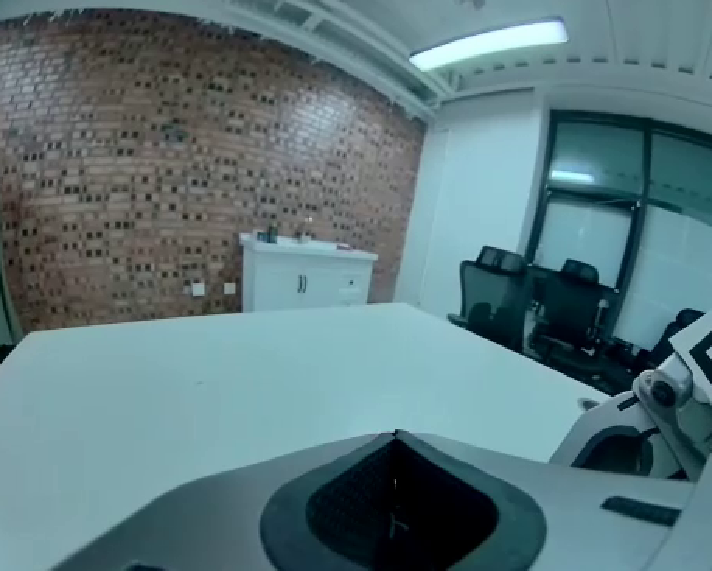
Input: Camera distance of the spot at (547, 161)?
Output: approximately 173 cm
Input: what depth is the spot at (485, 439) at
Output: approximately 18 cm
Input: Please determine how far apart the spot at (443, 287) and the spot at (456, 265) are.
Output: approximately 27 cm
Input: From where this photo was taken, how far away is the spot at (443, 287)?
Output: approximately 238 cm
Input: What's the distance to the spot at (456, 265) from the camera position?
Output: approximately 227 cm
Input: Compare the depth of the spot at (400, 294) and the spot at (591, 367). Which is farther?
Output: the spot at (400, 294)
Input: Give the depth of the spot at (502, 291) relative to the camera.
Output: approximately 133 cm
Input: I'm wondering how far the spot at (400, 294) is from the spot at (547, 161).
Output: approximately 219 cm
